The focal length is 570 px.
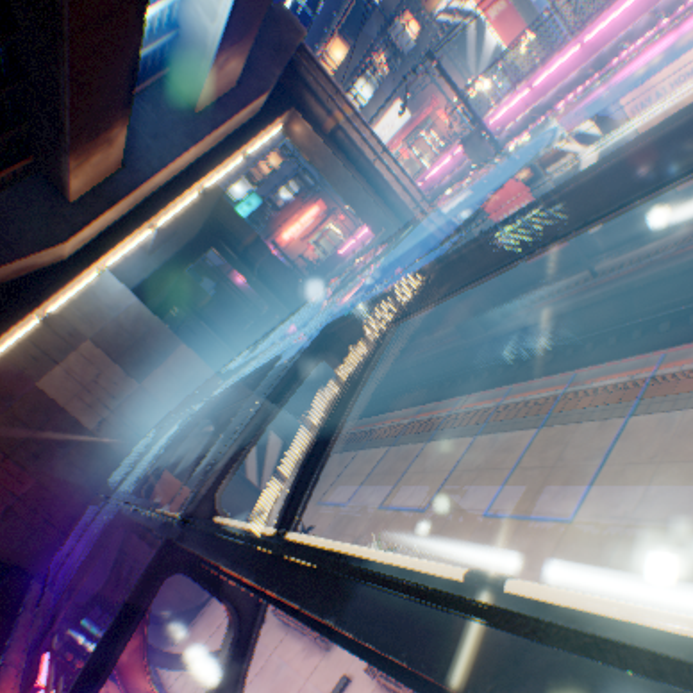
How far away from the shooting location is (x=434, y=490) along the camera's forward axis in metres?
17.8

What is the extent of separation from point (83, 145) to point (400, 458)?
1435 cm

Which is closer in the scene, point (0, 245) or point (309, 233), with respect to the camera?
point (0, 245)

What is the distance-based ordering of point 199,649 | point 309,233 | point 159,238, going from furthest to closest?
point 309,233 > point 159,238 > point 199,649

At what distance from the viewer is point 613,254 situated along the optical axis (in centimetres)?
2224

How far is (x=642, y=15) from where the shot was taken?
17104mm

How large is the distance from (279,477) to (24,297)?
600 inches

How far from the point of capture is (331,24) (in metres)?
41.7

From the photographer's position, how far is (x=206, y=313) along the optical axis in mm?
48842

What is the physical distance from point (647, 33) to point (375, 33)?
26.2 meters

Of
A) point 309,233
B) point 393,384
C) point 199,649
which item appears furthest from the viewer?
point 309,233

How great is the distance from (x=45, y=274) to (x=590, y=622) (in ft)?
68.3

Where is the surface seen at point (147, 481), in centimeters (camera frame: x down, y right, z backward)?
(300, -428, -1248)

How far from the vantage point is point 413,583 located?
78.1 inches

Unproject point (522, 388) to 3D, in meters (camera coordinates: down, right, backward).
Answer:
(1.50, 6.01, -18.97)

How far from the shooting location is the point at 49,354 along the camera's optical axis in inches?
1057

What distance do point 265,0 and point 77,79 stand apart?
711cm

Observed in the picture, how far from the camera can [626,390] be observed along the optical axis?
14334 millimetres

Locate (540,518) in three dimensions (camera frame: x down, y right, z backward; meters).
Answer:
(4.08, 4.56, -12.73)

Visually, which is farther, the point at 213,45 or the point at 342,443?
the point at 342,443

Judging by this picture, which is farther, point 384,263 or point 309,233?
point 309,233

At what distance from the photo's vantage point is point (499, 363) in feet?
82.0

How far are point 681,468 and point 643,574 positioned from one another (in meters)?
2.50
